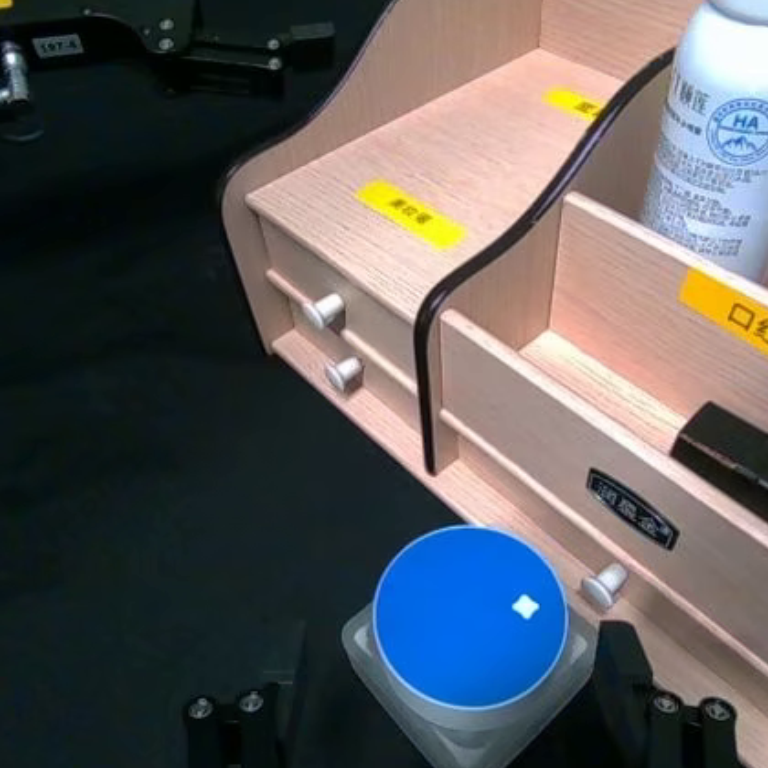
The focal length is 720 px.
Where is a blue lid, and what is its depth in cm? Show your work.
Pixel: (470, 604)
Endpoints: (373, 618), (567, 618)
Apparent size = 567 − 373 = 194 px
Real size ≈ 5.3 cm
Distance = focal length × real size / apparent size = 720 × 5.3 / 194 = 19.7 cm
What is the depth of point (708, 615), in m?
0.203
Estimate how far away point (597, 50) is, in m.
0.325
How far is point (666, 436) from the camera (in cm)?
24.3
